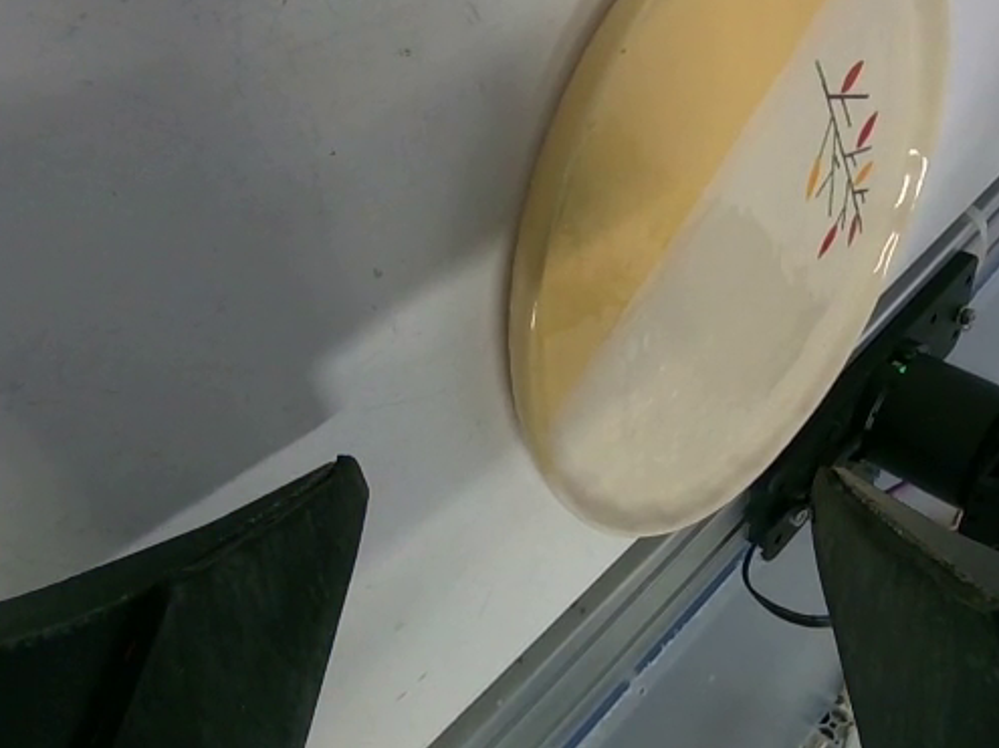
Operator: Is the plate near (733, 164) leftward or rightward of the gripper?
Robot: right
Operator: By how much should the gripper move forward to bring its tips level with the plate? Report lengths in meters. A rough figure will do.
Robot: roughly 0.11 m
